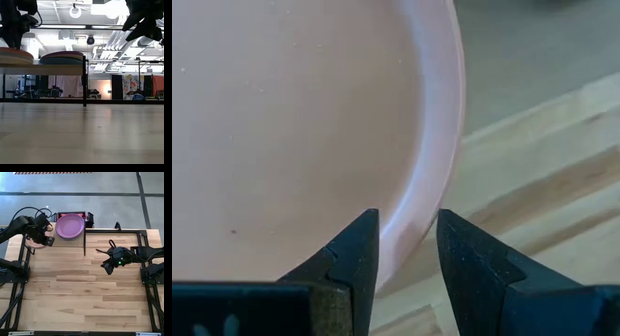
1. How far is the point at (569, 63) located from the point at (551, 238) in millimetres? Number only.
261
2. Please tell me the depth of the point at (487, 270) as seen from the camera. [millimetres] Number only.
67
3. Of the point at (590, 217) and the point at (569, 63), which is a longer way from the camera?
point at (590, 217)
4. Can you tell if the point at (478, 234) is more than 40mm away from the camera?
yes
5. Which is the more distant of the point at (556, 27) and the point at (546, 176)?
point at (546, 176)
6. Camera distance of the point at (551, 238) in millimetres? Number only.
365
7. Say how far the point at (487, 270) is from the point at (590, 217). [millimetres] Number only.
373
